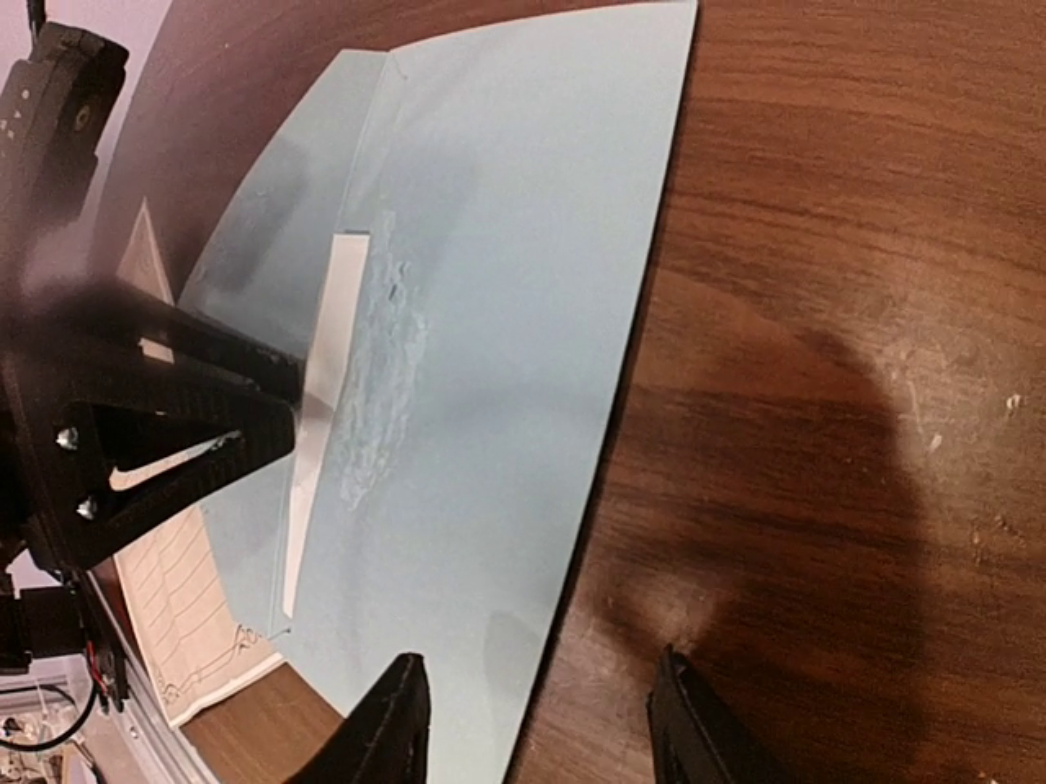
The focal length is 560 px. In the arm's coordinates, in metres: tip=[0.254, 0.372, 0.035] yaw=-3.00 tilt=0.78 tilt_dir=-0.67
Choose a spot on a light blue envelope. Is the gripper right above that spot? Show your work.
Light blue envelope: pixel (499, 154)
Where the gripper would land: (599, 649)
Error right in the picture ~ -0.023 m
Error up in the picture ~ 0.118 m
Picture right, in the arm's axes = (cos(yaw), sin(yaw)) = (cos(-3.00), sin(-3.00)) = (-0.990, -0.141)
Picture up, in the arm's axes = (-sin(yaw), cos(yaw)) = (0.141, -0.990)
Move = error right * picture right + error up * picture up = -0.023 * (-0.990, -0.141) + 0.118 * (0.141, -0.990) = (0.039, -0.114) m
Goal = tip + move = (0.254, 0.372) + (0.039, -0.114) = (0.293, 0.258) m
Length of the move = sqrt(0.039**2 + (-0.114)**2) = 0.120 m
Lined up (within 0.02 m)? 0.120 >= 0.02, so no
